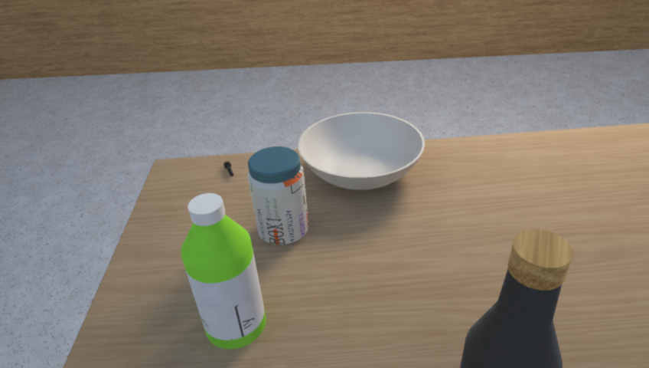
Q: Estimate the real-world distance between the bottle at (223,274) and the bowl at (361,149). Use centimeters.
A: 39.9 cm
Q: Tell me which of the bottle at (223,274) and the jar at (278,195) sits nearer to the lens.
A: The bottle
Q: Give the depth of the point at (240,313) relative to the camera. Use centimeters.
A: 46.2 cm
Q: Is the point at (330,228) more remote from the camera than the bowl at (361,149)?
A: Nope
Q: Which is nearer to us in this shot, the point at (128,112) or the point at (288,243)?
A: The point at (288,243)
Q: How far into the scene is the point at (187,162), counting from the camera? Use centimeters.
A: 78.1 cm
